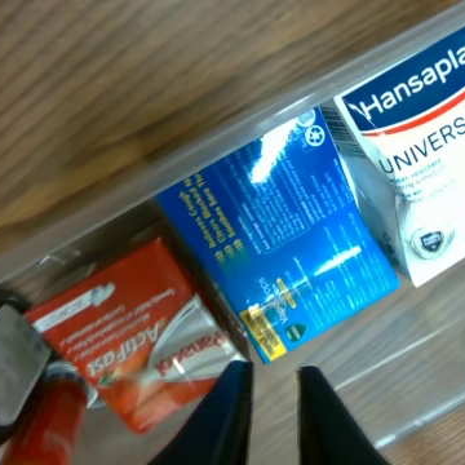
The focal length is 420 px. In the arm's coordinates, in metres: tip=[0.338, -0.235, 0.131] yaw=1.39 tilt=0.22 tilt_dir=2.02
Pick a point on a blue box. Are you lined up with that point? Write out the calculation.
Blue box: pixel (264, 215)
Going straight down, the gripper lands at: (230, 237)
Error right in the image ~ 0.015 m
Error up in the image ~ 0.010 m
Image right, in the arm's axes = (cos(yaw), sin(yaw)) = (cos(1.39), sin(1.39)) = (0.180, 0.984)
Image up, in the arm's axes = (-sin(yaw), cos(yaw)) = (-0.984, 0.180)
Move = error right * image right + error up * image up = 0.015 * (0.180, 0.984) + 0.010 * (-0.984, 0.180) = (-0.007, 0.017) m
Target = tip + move = (0.338, -0.235) + (-0.007, 0.017) = (0.331, -0.218) m
Distance to move = sqrt((-0.007)**2 + 0.017**2) = 0.018 m
Lined up (within 0.02 m)? 0.018 < 0.02, so yes
